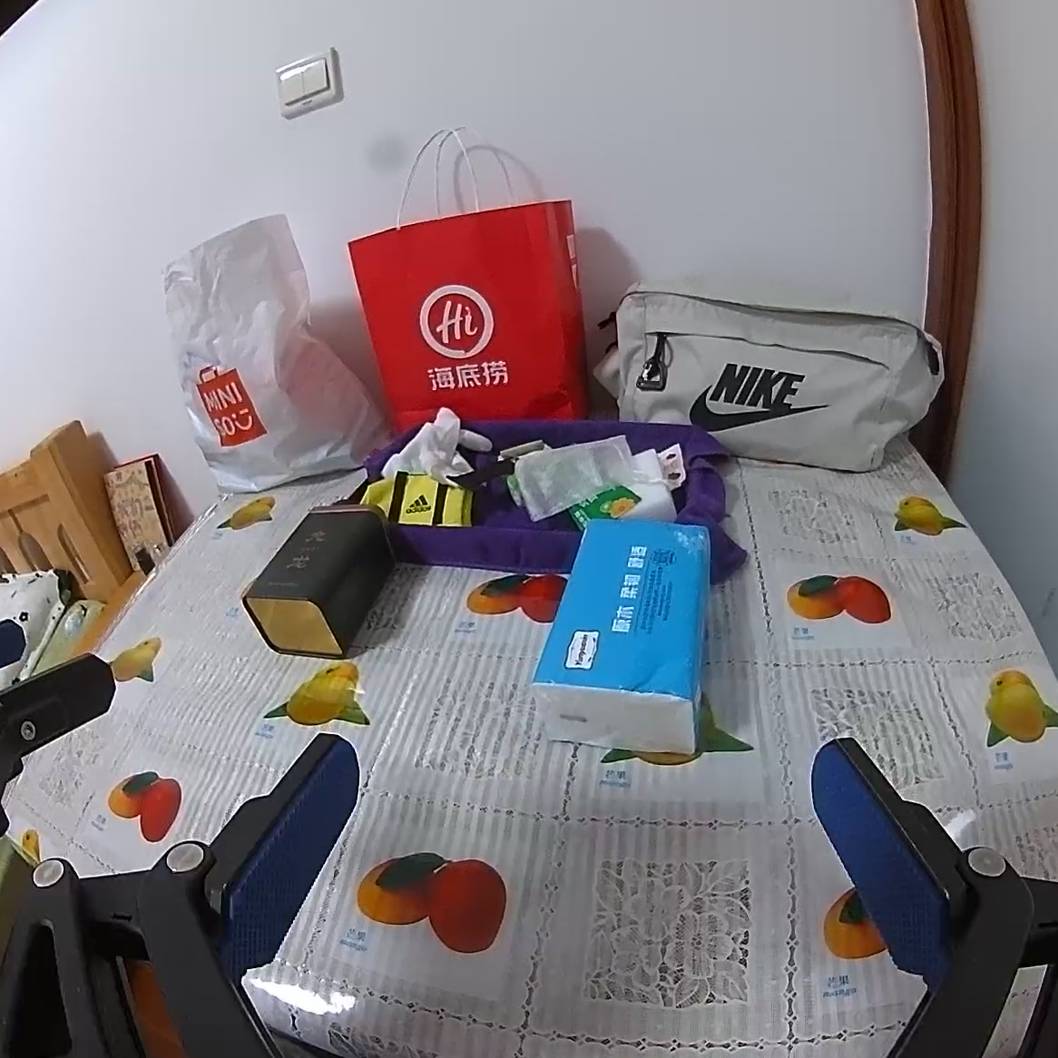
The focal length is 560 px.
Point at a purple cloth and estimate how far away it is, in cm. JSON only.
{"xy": [506, 541], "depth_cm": 44.0}
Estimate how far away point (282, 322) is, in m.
0.49
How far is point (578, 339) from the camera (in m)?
0.61
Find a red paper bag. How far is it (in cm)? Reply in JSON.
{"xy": [471, 303], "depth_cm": 52.8}
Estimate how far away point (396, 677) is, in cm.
38.0
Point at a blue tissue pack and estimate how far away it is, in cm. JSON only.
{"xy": [617, 676], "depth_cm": 29.1}
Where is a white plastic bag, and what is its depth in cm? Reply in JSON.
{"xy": [274, 406], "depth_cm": 52.9}
